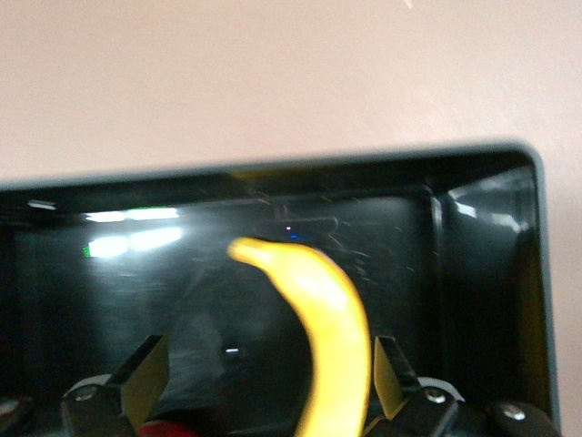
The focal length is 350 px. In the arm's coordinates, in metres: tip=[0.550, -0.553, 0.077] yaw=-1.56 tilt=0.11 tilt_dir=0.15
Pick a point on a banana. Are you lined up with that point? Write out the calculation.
Banana: pixel (323, 319)
Spot straight below the gripper: (281, 314)
Offset right in the picture ≈ 0.026 m
Offset up in the picture ≈ 0.008 m
Picture right, in the arm's axes = (cos(yaw), sin(yaw)) = (cos(-1.56), sin(-1.56)) = (0.011, -1.000)
Picture up, in the arm's axes = (-sin(yaw), cos(yaw)) = (1.000, 0.011)
Move = offset right × picture right + offset up × picture up = 0.026 × (0.011, -1.000) + 0.008 × (1.000, 0.011) = (0.008, -0.026) m
Goal = tip + move = (0.550, -0.553) + (0.008, -0.026) = (0.558, -0.579) m
Distance to move = √(0.008² + (-0.026)²) = 0.027 m
Lined up (within 0.02 m)? 0.027 ≥ 0.02, so no
